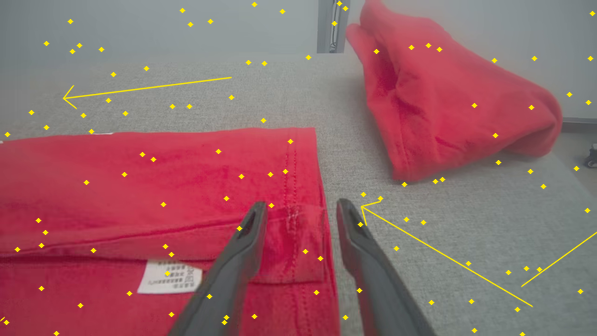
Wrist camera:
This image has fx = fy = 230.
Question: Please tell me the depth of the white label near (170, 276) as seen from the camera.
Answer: ~10.1 centimetres

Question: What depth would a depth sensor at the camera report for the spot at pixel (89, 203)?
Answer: ~11.6 centimetres

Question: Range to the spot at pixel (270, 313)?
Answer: ~9.6 centimetres

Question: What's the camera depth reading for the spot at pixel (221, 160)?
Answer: ~13.8 centimetres

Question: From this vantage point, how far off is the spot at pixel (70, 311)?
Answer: ~9.2 centimetres

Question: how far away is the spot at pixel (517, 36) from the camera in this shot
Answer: ~50.7 centimetres

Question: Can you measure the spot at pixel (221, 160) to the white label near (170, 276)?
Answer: ~6.8 centimetres

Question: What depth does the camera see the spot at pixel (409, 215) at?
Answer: ~13.5 centimetres

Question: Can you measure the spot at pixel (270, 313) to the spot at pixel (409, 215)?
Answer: ~9.4 centimetres

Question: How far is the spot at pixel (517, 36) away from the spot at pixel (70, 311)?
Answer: ~84.4 centimetres

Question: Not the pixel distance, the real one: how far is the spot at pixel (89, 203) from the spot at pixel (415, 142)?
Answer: ~17.9 centimetres

